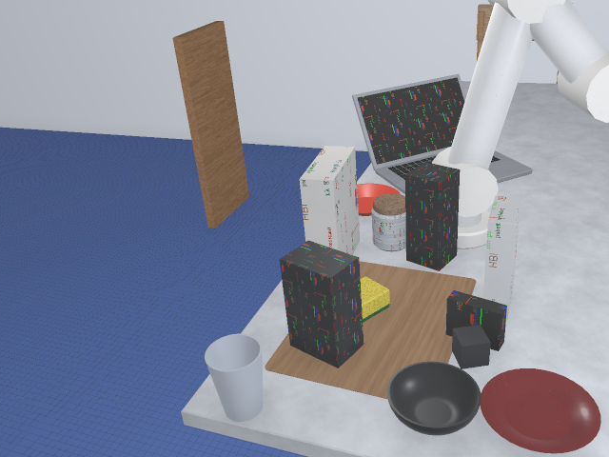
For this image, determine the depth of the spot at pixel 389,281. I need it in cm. 110.4
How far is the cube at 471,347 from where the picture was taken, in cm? 86.6
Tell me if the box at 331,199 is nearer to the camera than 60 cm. No
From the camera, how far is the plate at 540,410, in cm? 79.5
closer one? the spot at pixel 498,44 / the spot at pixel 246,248 spot at pixel 498,44
